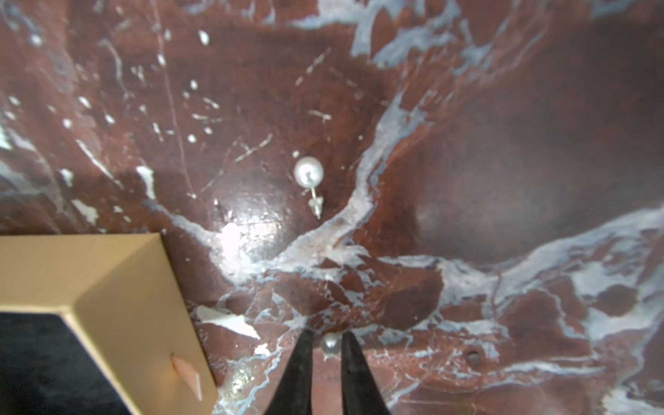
1. The marble is on the left or the right of the end effector? Tell me briefly.
Right, I think.
2. Work out where to send the fingers, relative to themselves, to reach the small pearl earring. Tell me briefly.
Go 0.005 m left, 0.068 m up and 0.003 m back.
3. For the tool to point directly at the marble, does it move up or down in the camera picture? Tell me briefly.
Up from the camera's view.
